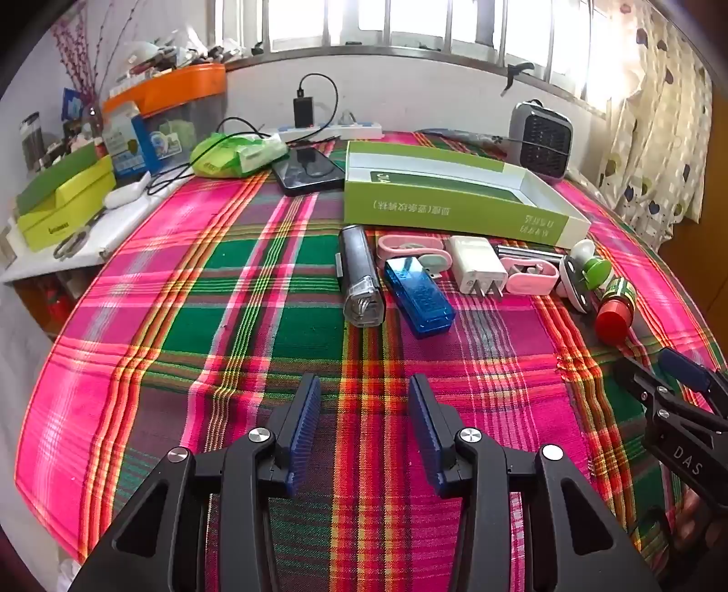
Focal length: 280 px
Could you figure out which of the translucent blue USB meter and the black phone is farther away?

black phone

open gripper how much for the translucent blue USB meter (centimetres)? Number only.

2.5

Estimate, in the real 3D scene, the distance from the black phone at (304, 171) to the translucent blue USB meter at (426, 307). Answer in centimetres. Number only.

25.3

